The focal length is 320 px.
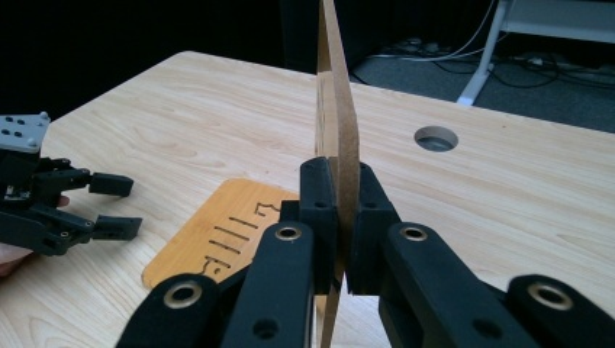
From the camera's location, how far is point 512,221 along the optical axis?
11.15 inches

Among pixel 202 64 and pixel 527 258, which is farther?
pixel 202 64

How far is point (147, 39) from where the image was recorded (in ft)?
3.506

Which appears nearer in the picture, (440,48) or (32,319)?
(32,319)

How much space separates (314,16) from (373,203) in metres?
1.522

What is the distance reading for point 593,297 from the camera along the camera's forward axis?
230 millimetres

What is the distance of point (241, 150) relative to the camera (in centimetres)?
40.0

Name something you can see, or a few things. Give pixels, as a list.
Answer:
- thin wooden board (334, 109)

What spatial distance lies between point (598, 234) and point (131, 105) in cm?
61.4

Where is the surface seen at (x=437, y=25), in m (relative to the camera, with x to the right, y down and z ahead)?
(0.747, -0.851, 1.797)

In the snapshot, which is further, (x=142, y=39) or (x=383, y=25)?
(x=383, y=25)

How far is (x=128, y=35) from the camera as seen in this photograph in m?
1.012

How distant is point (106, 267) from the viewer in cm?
29.5

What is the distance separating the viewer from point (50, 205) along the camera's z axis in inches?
12.34

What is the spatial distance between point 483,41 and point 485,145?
164.0cm

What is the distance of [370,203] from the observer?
82 millimetres

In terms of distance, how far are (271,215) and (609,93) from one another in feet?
5.972

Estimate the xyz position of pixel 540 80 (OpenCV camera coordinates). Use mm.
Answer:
(1146, -458, 1535)
